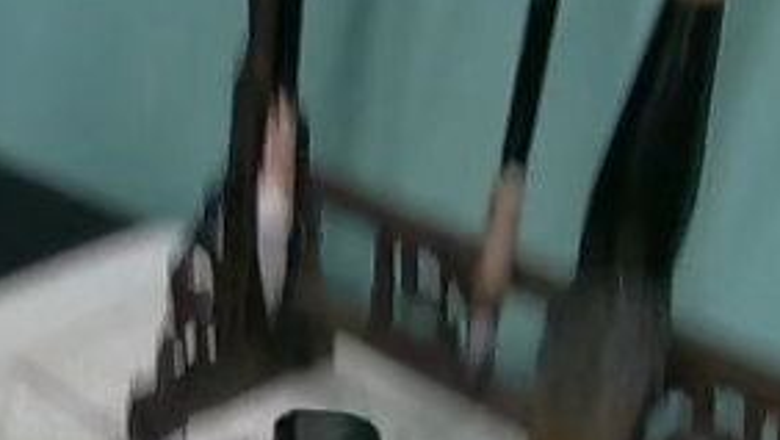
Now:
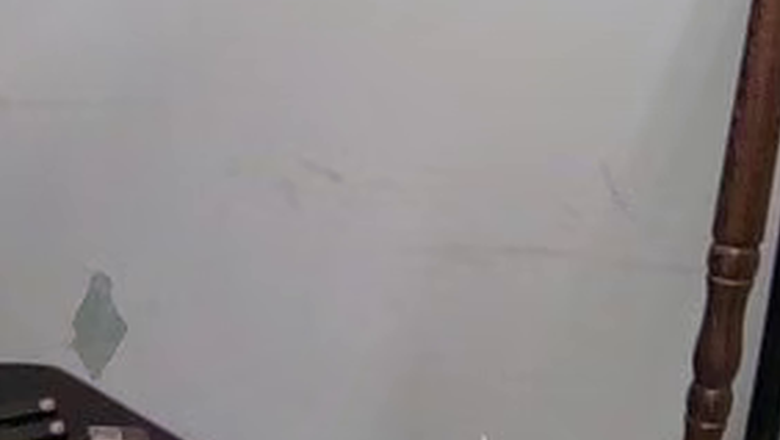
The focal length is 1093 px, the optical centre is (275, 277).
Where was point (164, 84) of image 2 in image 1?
out of view
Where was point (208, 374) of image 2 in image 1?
out of view
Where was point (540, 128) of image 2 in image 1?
out of view
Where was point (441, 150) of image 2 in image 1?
out of view
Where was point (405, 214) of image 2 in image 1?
out of view
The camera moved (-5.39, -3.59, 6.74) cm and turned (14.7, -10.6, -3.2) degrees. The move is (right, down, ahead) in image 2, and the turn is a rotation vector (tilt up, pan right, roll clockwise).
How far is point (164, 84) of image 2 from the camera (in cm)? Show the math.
In image 1: out of view, so can't triangulate
Depth by eye ≈ 68.8 cm
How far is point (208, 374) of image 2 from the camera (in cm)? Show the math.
In image 1: out of view, so can't triangulate
Depth by eye ≈ 68.3 cm
